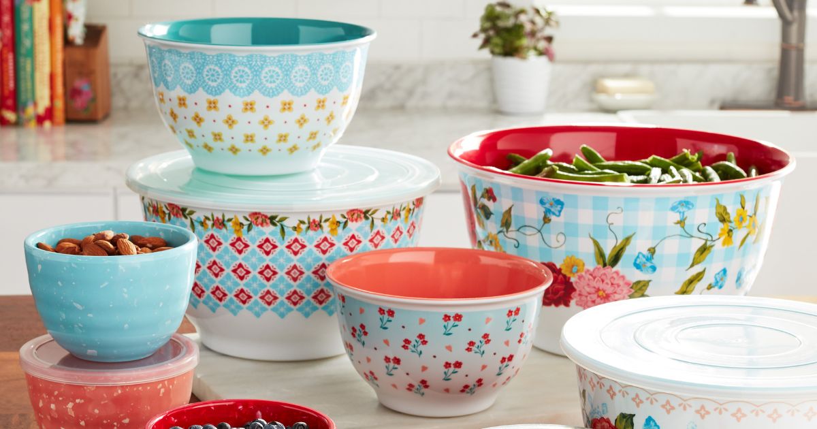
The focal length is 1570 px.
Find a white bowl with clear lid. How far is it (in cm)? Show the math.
Pixel: (282, 240)
Endpoints: (196, 267), (438, 184)
Apparent span = sqrt((438 - 196)**2 + (267 - 184)**2) = 256 px
True span ~ 20.5 cm
Depth = focal length * true span / apparent span = 1570 * 20.5 / 256 = 125.7 cm
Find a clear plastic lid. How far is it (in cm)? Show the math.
Pixel: (291, 191)
Endpoints: (129, 186), (438, 179)
Apparent span = sqrt((438 - 129)**2 + (186 - 179)**2) = 309 px
True span ~ 25.0 cm
Depth = focal length * true span / apparent span = 1570 * 25.0 / 309 = 127.0 cm
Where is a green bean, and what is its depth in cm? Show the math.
Pixel: (625, 167)
Endpoints: (593, 164), (650, 169)
Apparent span = sqrt((650 - 593)**2 + (169 - 164)**2) = 57 px
True span ~ 4.8 cm
Depth = focal length * true span / apparent span = 1570 * 4.8 / 57 = 132.2 cm
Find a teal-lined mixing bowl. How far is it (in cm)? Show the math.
Pixel: (257, 88)
Endpoints: (154, 86), (359, 90)
Apparent span = sqrt((359 - 154)**2 + (90 - 86)**2) = 205 px
True span ~ 16.2 cm
Depth = focal length * true span / apparent span = 1570 * 16.2 / 205 = 124.1 cm
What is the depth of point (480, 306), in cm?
110.8
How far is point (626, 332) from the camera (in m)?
1.060
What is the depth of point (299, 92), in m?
1.226
